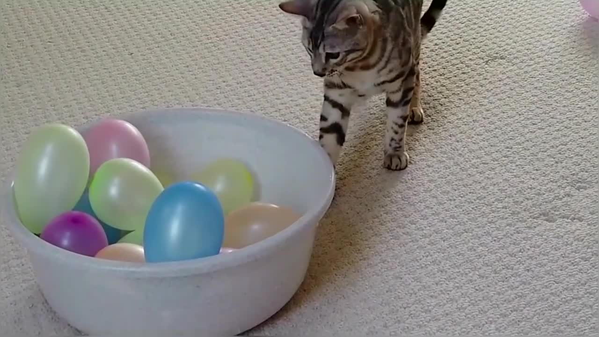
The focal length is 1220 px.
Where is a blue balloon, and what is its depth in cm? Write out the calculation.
Position in the image: (184, 224)
Edge pixels: (145, 258), (215, 195)
Size in pixels = sqrt((215 - 145)^2 + (258 - 195)^2) = 94 px
True size: about 11.1 cm
Distance from the camera = focal length * true size / size in pixels = 1220 * 11.1 / 94 = 144.1 cm
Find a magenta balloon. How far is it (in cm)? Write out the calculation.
Position in the image: (115, 143)
Edge pixels: (85, 142), (147, 144)
Size in pixels = sqrt((147 - 85)^2 + (144 - 142)^2) = 62 px
True size: about 8.2 cm
Distance from the camera = focal length * true size / size in pixels = 1220 * 8.2 / 62 = 161.4 cm
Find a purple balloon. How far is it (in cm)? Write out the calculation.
Position in the image: (76, 233)
Edge pixels: (45, 227), (108, 240)
Size in pixels = sqrt((108 - 45)^2 + (240 - 227)^2) = 64 px
True size: about 7.9 cm
Distance from the camera = focal length * true size / size in pixels = 1220 * 7.9 / 64 = 150.6 cm
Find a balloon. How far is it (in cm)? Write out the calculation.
Position in the image: (49, 174)
Edge pixels: (30, 230), (66, 126)
Size in pixels = sqrt((66 - 30)^2 + (230 - 126)^2) = 110 px
True size: about 13.6 cm
Distance from the camera = focal length * true size / size in pixels = 1220 * 13.6 / 110 = 150.8 cm
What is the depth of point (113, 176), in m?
1.54
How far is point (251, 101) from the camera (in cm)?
196.5
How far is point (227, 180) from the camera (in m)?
1.64
